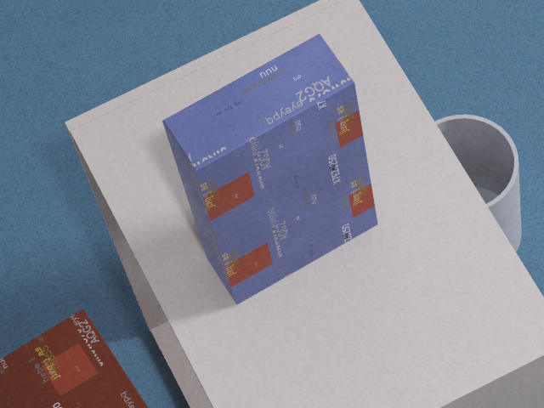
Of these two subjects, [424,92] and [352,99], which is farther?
[424,92]

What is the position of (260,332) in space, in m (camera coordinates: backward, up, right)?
(-1.222, -0.072, -0.006)

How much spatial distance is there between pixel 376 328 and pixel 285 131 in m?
0.16

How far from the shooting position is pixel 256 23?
166.4 centimetres

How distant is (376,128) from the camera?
4.179 ft

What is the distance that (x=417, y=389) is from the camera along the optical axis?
119.5 cm

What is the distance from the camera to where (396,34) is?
64.77 inches

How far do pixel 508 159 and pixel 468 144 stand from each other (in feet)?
0.11

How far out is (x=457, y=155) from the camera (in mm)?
1534

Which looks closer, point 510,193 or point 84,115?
point 84,115

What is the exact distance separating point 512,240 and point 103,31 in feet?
1.20

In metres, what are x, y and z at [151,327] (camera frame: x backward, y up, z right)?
(-1.546, -0.087, -0.085)

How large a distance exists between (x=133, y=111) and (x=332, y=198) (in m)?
0.17

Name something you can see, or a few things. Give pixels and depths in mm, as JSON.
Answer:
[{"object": "box", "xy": [275, 167], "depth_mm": 1132}]

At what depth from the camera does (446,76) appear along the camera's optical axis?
5.326 feet

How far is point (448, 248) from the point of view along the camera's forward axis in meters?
1.23

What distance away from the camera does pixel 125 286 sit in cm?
157.4

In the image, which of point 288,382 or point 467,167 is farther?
point 467,167
